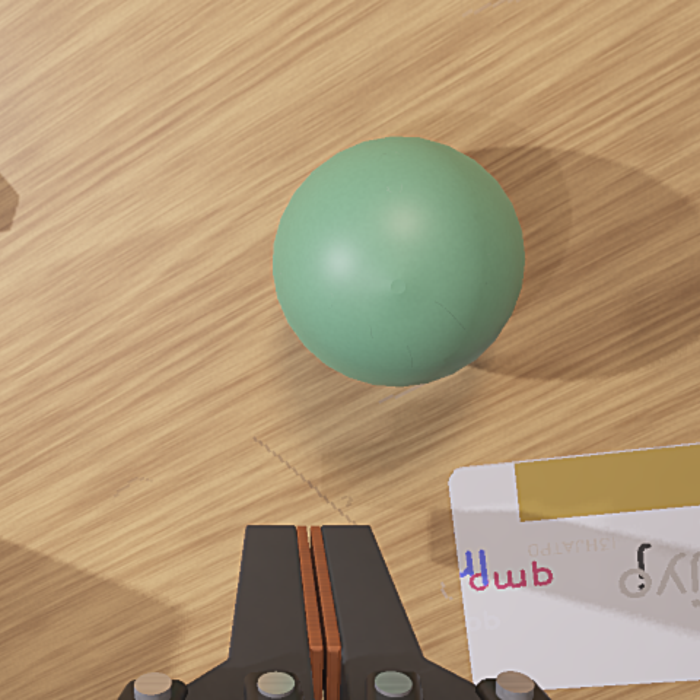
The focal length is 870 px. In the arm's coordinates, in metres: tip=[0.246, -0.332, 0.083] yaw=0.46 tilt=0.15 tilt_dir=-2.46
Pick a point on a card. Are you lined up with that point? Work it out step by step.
Card: at (678, 560)
Spot straight below the gripper: (318, 490)
Offset right in the picture: about 0.075 m
Offset up in the picture: about -0.010 m
Picture right, in the arm's axes = (cos(yaw), sin(yaw)) = (cos(0.46), sin(0.46)) = (0.896, 0.444)
Picture up, in the arm's axes = (-sin(yaw), cos(yaw)) = (-0.444, 0.896)
Move = offset right * picture right + offset up * picture up = 0.075 * (0.896, 0.444) + (-0.010) * (-0.444, 0.896) = (0.072, 0.024) m
New position = tip + move = (0.246, -0.332) + (0.072, 0.024) = (0.318, -0.308) m
Length of the move = sqrt(0.072^2 + 0.024^2) = 0.076 m
Lined up (within 0.02 m)? 0.076 >= 0.02, so no
